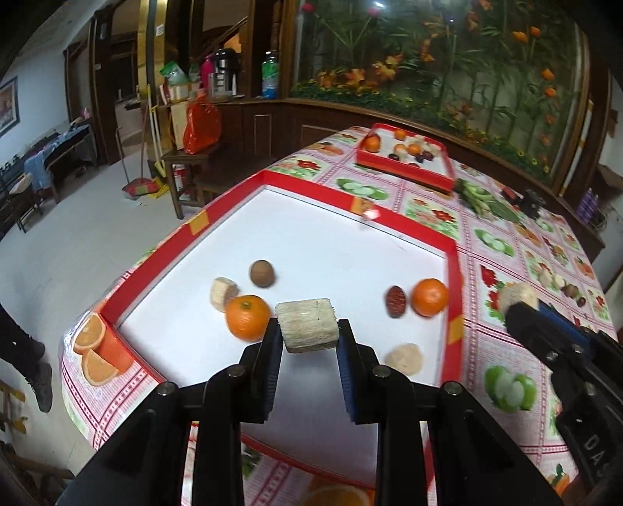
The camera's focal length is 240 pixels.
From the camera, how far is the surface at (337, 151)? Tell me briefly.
About 463 mm from the camera.

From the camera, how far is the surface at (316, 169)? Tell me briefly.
About 388 mm from the camera.

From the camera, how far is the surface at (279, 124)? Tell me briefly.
About 1271 mm from the camera.

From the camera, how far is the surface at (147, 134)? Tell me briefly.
About 1458 mm from the camera.

